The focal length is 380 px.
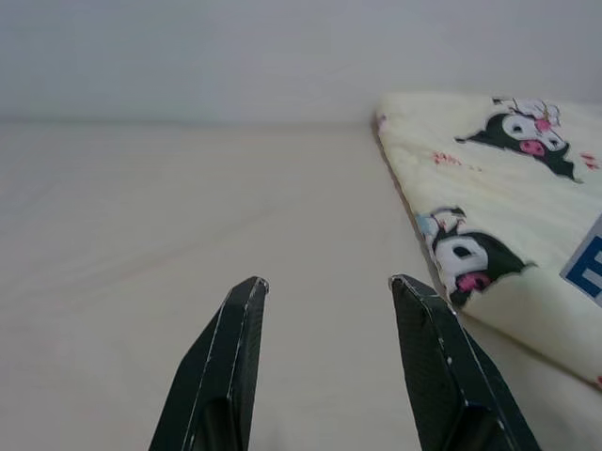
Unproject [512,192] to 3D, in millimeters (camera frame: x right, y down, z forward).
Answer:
(341, -54, 627)

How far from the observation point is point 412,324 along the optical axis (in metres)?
0.09

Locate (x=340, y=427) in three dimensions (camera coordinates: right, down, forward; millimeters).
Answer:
(38, 201, 381)

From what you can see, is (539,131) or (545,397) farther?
(539,131)

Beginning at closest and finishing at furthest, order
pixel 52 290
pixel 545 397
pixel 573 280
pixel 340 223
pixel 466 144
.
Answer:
1. pixel 573 280
2. pixel 545 397
3. pixel 52 290
4. pixel 340 223
5. pixel 466 144

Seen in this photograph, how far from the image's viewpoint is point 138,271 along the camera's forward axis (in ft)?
1.74

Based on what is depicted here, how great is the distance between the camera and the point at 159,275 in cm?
52.4

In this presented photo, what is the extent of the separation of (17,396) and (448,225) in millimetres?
547

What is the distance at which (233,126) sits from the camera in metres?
0.85

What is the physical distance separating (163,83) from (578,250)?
784 millimetres

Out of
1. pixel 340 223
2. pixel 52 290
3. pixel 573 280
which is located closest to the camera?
pixel 573 280

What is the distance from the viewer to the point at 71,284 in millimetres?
505

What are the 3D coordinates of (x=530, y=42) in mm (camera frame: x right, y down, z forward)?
(480, -384, 808)

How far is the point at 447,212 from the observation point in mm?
567

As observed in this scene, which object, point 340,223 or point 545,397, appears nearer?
point 545,397

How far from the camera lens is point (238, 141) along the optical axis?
0.81 m

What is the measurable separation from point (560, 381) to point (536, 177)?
1.216 ft

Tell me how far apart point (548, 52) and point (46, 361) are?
1039mm

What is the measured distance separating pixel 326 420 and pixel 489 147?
594 millimetres

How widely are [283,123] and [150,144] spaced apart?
0.944 feet

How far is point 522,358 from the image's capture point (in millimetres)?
444

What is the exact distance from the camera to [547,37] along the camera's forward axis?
0.80 metres

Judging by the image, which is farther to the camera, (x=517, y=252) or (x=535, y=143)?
(x=535, y=143)
